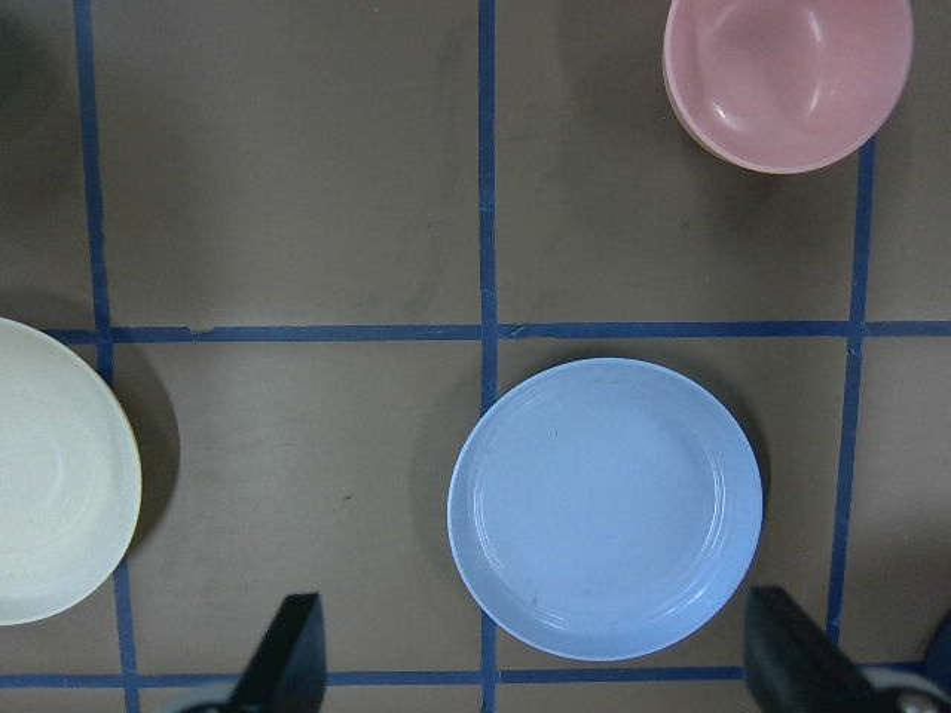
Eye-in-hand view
Input: Along the gripper's pointing direction, would the white plate at (605, 490) lie beyond a 10cm advance? Format: JSON
Output: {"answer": true}
Input: sideways move needed to align with the pink plate at (780, 85)? (in cm) Format: JSON Count right as positive.
Output: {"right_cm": 16.9}
Input: The pink plate at (780, 85) — how far ahead of the fingertips along the approach axis? (in cm) Format: JSON
Output: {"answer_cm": 27.9}
Input: Sideways distance, fingertips to the white plate at (605, 490)? (in cm) Format: JSON Count right as positive.
Output: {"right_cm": 7.1}
Input: Up or down relative to the camera picture to get the arm pointing at the pink plate at (780, 85)? Format: JSON
Output: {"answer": "up"}
